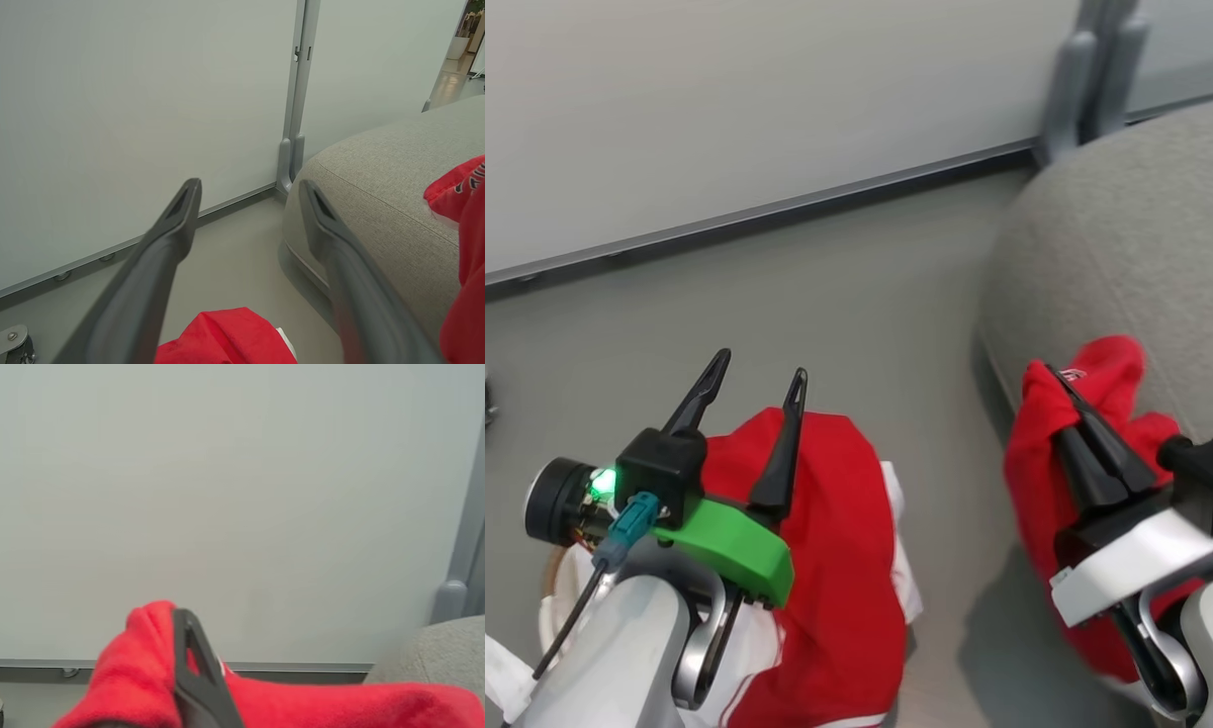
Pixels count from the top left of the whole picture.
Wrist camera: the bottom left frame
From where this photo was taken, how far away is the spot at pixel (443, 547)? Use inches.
Looks like 26.3 inches.
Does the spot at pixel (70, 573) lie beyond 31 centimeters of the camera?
Yes
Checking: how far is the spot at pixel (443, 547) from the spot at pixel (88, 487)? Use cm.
It's about 52.1 centimeters.
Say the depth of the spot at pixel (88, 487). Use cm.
Somewhere near 60.4 centimeters.
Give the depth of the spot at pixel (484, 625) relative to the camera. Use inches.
Around 16.1 inches.
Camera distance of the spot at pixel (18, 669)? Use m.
It's roughly 0.823 meters from the lens.
